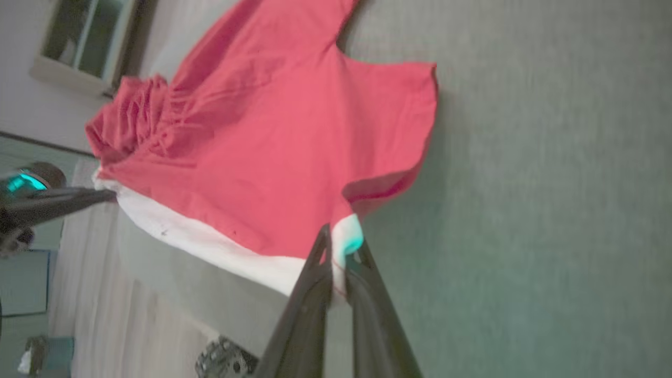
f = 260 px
**Distance of the point at (x=95, y=79) from camera < 800 mm?
A: Yes
B: No**
B: No

**What's the spatial distance between the point at (x=506, y=118) and the point at (x=337, y=159)?
A: 104 mm
B: 215 mm**
A: 104 mm

**How far from the camera would you say the point at (x=604, y=94) is?
A: 261 mm
B: 122 mm**
B: 122 mm

**What's the distance to the point at (x=514, y=127) from the camera position?
A: 143 mm
B: 297 mm**
A: 143 mm

